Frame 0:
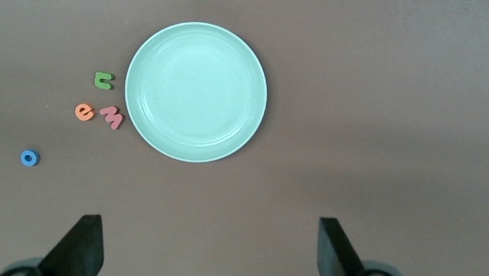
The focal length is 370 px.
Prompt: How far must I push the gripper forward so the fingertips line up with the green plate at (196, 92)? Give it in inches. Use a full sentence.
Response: Along the gripper's pointing direction, the green plate at (196, 92) lies ahead of the fingertips by 14.7 inches.

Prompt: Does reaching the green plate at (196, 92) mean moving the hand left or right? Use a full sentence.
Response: To grasp the green plate at (196, 92), the jaws have to slide left.

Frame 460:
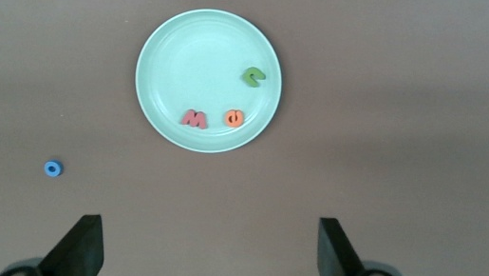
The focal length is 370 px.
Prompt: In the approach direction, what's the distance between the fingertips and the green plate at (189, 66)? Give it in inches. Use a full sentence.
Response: The forward offset of the green plate at (189, 66) from the gripper's fingertips along the tool axis is 14.2 inches.

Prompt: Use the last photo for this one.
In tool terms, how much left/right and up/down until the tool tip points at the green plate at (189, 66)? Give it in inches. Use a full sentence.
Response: Pointing the fingers straight at the green plate at (189, 66) calls for a shift of 2.1 inches left and 2.1 inches up.

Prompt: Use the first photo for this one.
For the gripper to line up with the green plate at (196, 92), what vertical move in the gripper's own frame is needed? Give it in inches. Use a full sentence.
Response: According to the wrist camera, the green plate at (196, 92) sits relative to the claw's center line at 0.6 inches up.

